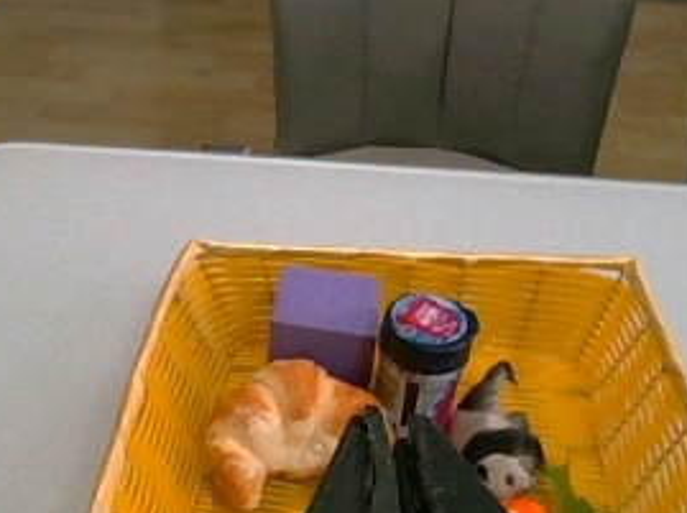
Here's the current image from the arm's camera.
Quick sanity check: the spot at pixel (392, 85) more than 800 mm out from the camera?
yes
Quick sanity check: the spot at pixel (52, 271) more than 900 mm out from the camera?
no
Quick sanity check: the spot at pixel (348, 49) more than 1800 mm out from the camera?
no
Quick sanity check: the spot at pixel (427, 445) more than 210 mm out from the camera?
no
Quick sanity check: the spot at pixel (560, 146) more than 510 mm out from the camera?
yes
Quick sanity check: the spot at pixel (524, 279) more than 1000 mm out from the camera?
no
